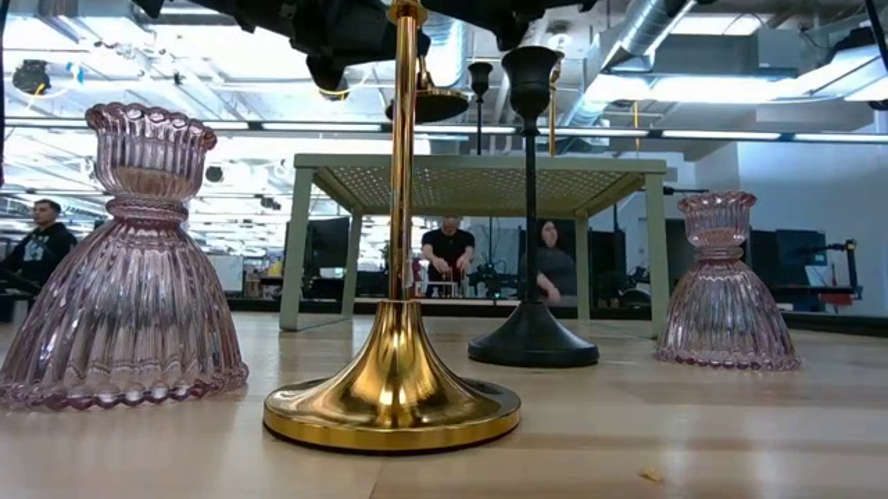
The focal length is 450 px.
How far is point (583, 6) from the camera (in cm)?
37.0
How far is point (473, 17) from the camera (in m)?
0.38
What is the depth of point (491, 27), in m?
0.39
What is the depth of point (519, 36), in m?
0.41
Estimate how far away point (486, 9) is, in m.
0.38
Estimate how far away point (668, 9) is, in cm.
36.5
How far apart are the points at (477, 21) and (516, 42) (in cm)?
5.9
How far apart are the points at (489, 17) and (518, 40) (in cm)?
5.4
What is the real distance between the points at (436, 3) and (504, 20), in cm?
9.3
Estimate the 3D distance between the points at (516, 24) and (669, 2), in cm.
12.7
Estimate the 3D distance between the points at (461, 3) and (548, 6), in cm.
7.1
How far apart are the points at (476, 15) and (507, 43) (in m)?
0.06
